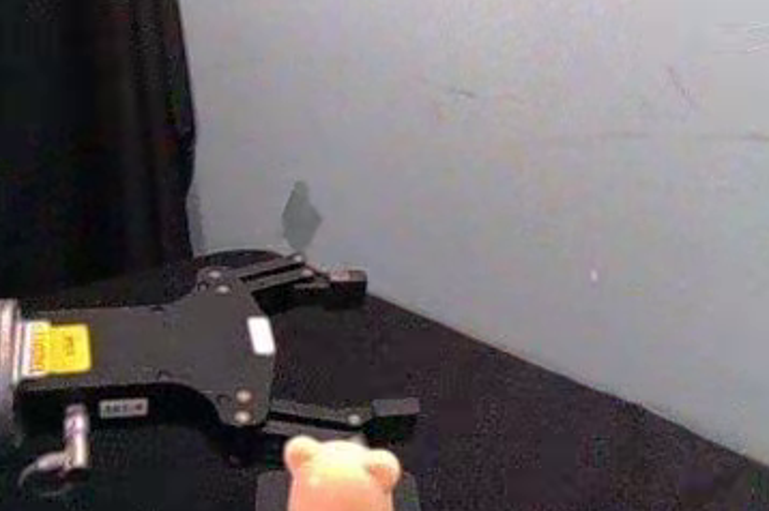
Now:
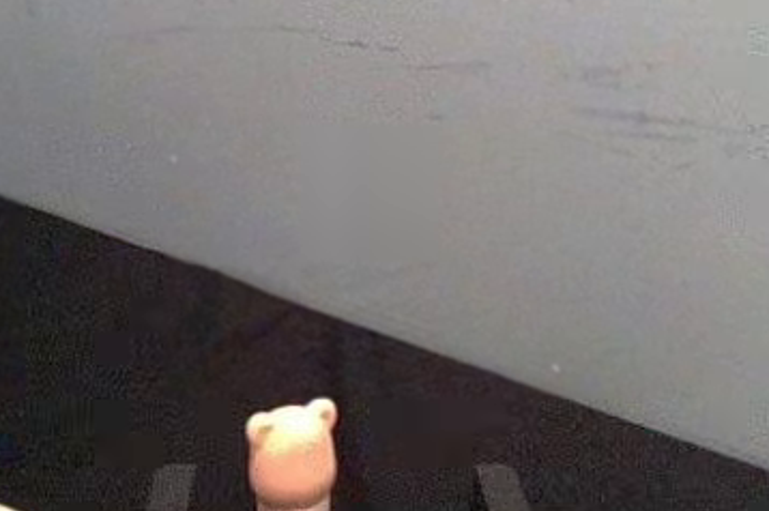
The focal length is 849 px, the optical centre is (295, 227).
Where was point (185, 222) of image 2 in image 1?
[598, 345]
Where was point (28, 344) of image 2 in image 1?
[437, 466]
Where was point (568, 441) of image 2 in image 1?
out of view
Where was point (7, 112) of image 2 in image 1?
[395, 213]
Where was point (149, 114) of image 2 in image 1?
[566, 225]
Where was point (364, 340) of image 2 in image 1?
out of view
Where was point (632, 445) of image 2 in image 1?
out of view
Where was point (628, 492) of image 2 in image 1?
out of view
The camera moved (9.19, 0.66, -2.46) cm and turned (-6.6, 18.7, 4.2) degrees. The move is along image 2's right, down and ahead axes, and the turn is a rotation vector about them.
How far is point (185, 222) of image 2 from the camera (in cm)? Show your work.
Same point in image 1: (598, 345)
Lens distortion: small
Corrected for the turn = (598, 345) rotated by (6.6, -18.7, -4.2) degrees = (311, 231)
Parallax in x = 311 - 185 = 126 px
Pixels from centre = 311 - 295 = 16 px
Depth = (focal length * move right - pixels from centre * move ahead) / parallax = (849 * 9.19 - 16 * (-2.46)) / 126 = (7802.31 - (-39.36)) / 126 = 7841.67 / 126 = 62.2 cm
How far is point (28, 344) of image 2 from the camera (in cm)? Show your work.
Same point in image 1: (437, 466)
Lens distortion: small
Corrected for the turn = (437, 466) rotated by (6.6, -18.7, -4.2) degrees = (171, 361)
Parallax in x = 171 - 28 = 143 px
Pixels from centre = 171 - 295 = -124 px
Depth = (focal length * move right - pixels from centre * move ahead) / parallax = (849 * 9.19 - (-124) * (-2.46)) / 143 = (7802.31 - 305.04) / 143 = 7497.27 / 143 = 52.4 cm
